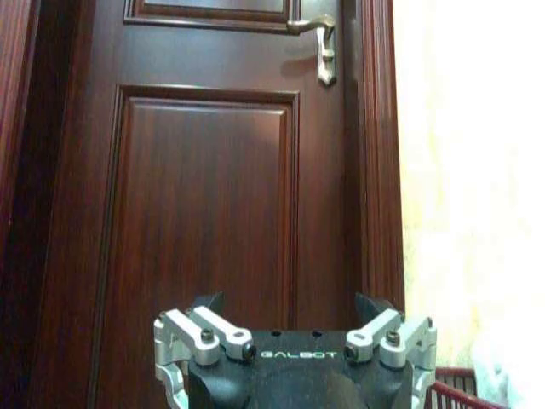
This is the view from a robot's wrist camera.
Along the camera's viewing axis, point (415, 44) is 605mm out.
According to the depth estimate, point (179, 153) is 645mm from the camera.
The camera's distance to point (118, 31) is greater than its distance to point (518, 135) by 88mm.
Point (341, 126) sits 669mm from the camera.
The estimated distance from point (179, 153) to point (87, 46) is 305mm.
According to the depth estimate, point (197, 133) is 654mm from the camera.
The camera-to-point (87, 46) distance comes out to 664mm.
